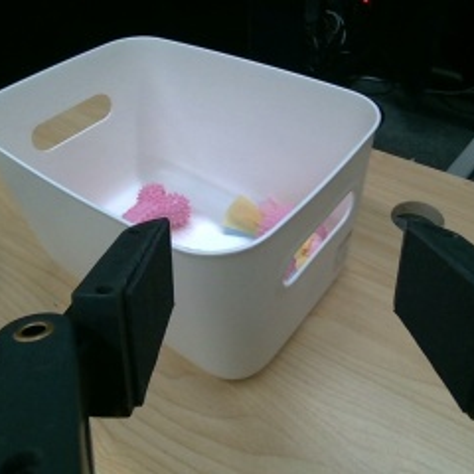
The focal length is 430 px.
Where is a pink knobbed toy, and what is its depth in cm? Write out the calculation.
Location: (158, 202)
Edges: (137, 201), (190, 209)
Apparent size = √((190 − 137)² + (209 − 201)²) = 54 px
Actual size ≈ 5.0 cm
Depth = focal length × actual size / apparent size = 430 × 5.0 / 54 = 39.8 cm
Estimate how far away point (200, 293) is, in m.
0.222
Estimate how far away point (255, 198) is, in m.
0.421
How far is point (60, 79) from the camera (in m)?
0.356
